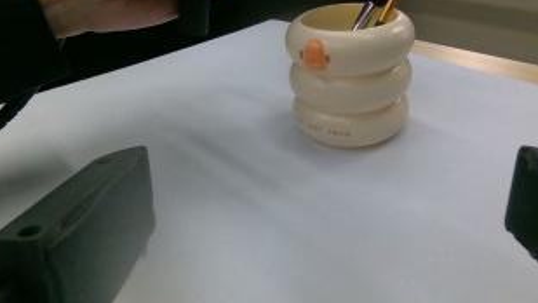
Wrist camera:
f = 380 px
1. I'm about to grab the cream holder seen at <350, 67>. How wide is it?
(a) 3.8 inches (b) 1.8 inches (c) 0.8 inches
(a) 3.8 inches
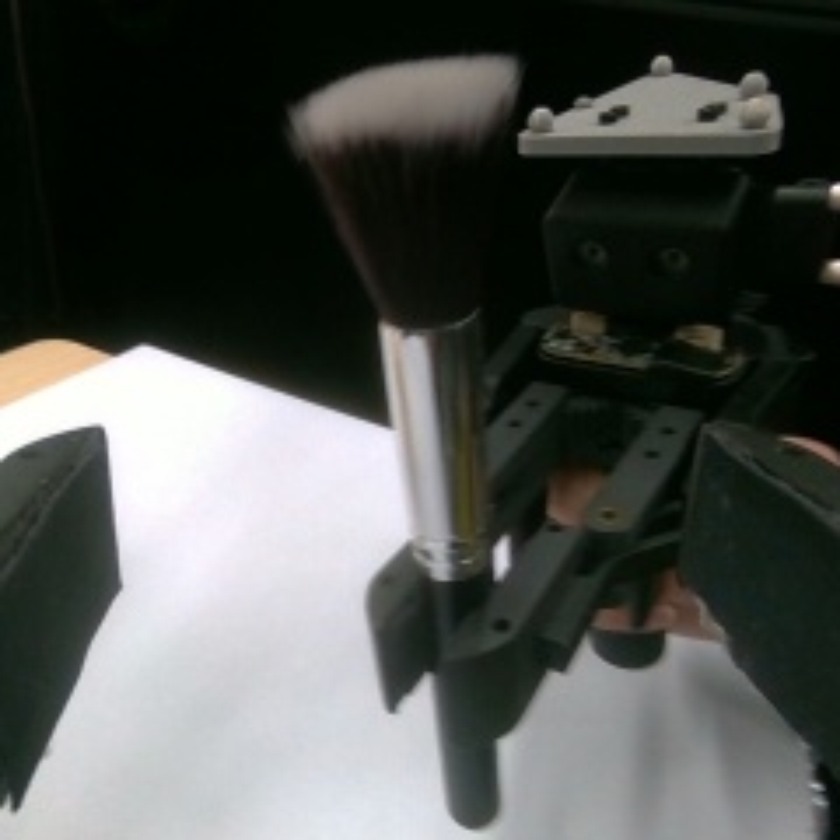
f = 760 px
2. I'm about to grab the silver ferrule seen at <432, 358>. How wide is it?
0.5 inches
